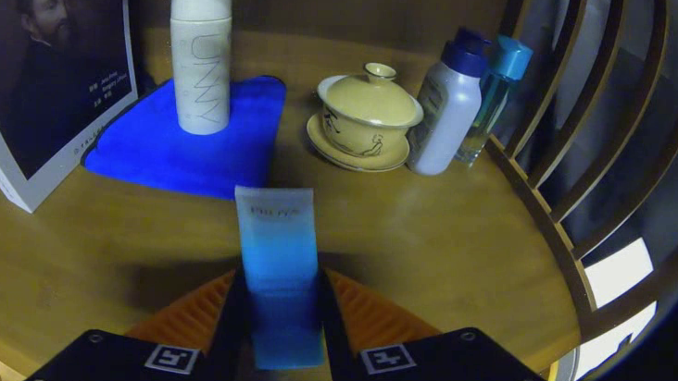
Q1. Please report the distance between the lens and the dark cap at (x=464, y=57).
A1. Approximately 180 mm.

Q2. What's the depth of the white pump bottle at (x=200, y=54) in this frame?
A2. Somewhere near 159 mm.

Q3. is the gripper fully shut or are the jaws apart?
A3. jaws apart, with a tube between them

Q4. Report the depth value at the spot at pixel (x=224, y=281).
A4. About 126 mm from the camera.

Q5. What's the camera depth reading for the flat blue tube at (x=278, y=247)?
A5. 137 mm.

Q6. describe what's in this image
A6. A gripper with orange fingers is at a blue tube on a curved wooden surface, with a book, a white bottle on a blue cloth, a yellow lidded cup on a saucer and two more bottles behind it.

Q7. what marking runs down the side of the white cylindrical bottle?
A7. large letters, looks like UNNY

